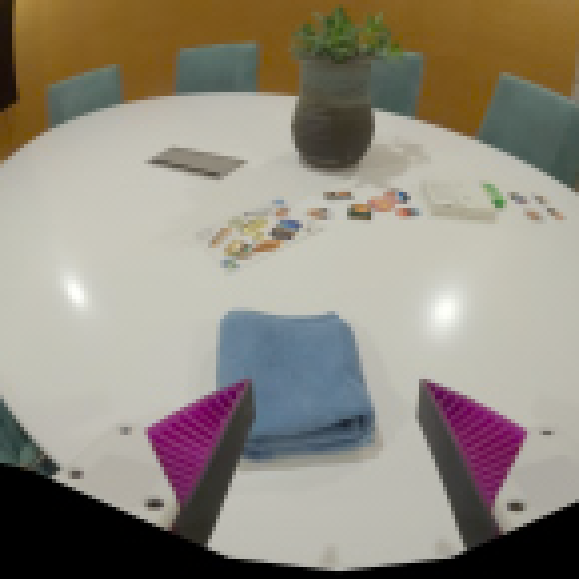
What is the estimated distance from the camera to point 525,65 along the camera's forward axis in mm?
1743

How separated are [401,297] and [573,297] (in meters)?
0.336

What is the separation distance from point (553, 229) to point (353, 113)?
0.536 meters

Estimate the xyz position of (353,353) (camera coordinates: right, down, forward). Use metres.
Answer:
(0.074, 0.077, 0.406)

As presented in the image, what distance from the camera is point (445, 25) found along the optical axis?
6.112 feet

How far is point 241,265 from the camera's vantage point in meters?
0.580

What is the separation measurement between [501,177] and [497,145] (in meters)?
0.608

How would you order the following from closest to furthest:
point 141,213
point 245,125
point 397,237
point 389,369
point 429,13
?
1. point 389,369
2. point 397,237
3. point 141,213
4. point 245,125
5. point 429,13

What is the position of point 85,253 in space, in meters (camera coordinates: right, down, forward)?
(-0.421, -0.061, 0.623)

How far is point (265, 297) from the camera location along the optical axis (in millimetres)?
527

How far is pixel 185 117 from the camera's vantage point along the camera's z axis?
47.65 inches

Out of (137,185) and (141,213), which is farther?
(137,185)

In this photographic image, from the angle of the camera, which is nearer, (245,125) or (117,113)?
(245,125)

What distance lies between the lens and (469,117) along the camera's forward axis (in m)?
2.251

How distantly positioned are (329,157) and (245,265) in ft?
1.195

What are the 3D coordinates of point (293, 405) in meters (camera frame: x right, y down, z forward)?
(0.001, 0.122, 0.354)

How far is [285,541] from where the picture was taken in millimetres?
284

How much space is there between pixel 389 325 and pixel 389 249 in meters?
0.173

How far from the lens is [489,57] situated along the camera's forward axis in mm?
1856

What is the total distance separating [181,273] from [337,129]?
1.503 feet

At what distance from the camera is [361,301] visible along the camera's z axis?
0.512 meters

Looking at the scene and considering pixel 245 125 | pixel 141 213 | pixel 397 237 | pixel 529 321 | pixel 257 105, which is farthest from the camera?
pixel 257 105

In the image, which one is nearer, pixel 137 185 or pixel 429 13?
pixel 137 185
